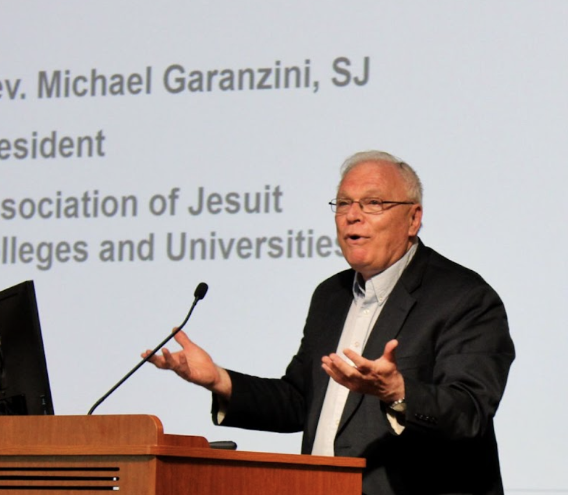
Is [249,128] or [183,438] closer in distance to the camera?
[183,438]

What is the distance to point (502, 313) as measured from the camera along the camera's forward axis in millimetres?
5749

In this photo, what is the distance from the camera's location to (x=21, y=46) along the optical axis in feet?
30.7

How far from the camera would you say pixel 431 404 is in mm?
4895

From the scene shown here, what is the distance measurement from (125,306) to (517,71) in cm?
172

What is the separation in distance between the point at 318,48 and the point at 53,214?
123 cm

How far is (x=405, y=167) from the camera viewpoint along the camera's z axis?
6.22 meters

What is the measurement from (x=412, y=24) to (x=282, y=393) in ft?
7.96

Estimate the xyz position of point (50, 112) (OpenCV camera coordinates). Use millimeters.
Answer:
(-920, -530, 9161)

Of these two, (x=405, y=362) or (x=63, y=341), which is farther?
(x=63, y=341)

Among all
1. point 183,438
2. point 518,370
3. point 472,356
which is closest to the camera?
point 183,438

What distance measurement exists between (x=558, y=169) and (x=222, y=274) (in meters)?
1.35

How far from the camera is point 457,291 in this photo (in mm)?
5764

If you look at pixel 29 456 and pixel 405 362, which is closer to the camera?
pixel 29 456

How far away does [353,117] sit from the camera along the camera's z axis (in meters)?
8.43

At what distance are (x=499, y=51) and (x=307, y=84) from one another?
0.79m

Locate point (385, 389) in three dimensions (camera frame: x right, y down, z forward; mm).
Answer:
(205, 287, 4707)

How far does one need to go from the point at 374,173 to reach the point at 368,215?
5.2 inches

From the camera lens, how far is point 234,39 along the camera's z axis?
8.84 meters

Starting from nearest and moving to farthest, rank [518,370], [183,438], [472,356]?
1. [183,438]
2. [472,356]
3. [518,370]

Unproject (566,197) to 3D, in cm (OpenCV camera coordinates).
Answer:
(95, -17, 782)

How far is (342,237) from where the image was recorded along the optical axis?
6166 mm

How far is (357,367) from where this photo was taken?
455 centimetres
